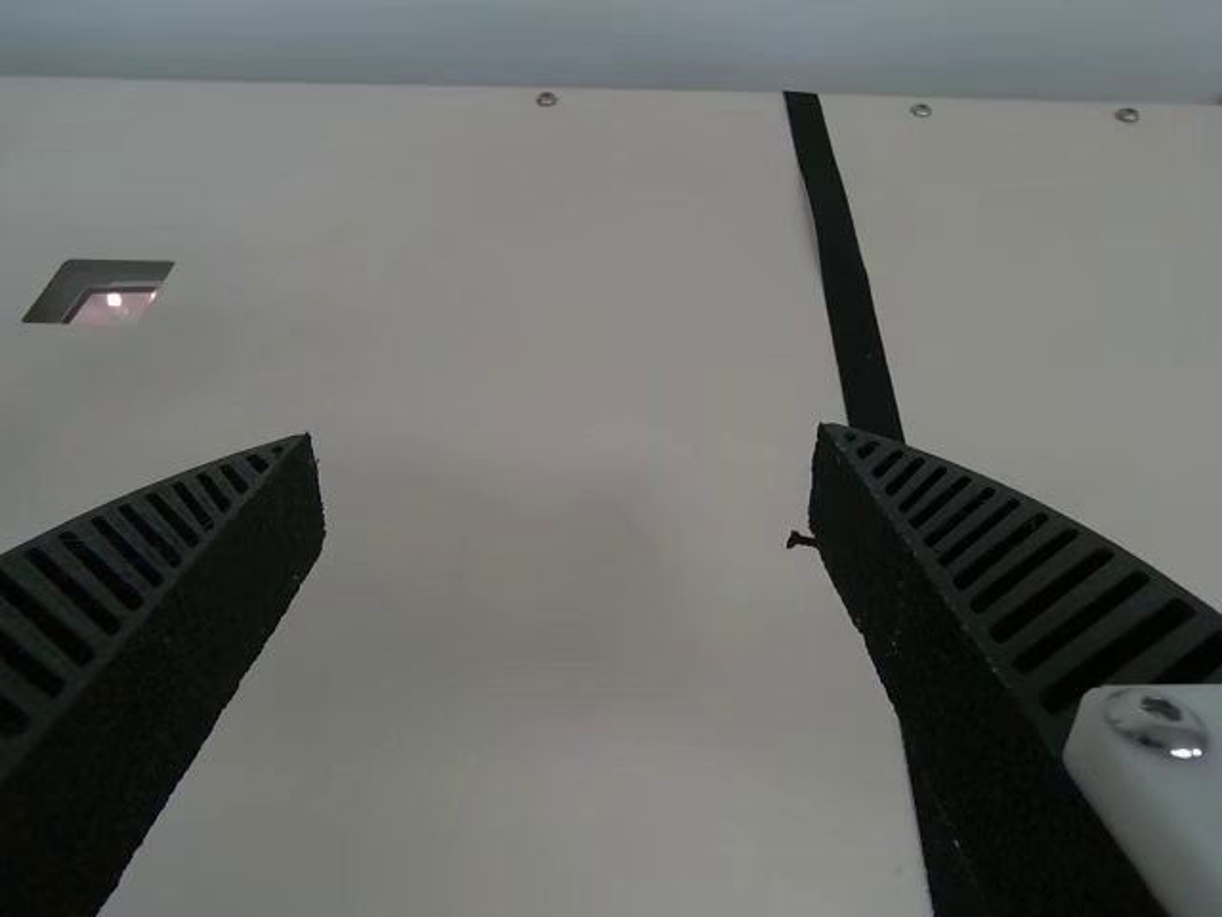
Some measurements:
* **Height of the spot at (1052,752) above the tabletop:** 20.9 centimeters.
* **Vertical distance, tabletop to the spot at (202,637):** 18.9 centimeters.
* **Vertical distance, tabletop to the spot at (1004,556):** 20.0 centimeters.
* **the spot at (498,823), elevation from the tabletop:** 0.0 centimeters.
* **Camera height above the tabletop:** 27.4 centimeters.
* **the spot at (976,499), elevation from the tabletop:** 19.6 centimeters.
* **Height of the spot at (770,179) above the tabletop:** 0.0 centimeters.
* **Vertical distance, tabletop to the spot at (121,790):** 19.4 centimeters.
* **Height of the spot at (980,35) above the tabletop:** 2.5 centimeters.
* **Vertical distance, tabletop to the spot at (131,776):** 19.3 centimeters.
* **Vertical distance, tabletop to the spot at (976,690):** 20.0 centimeters.
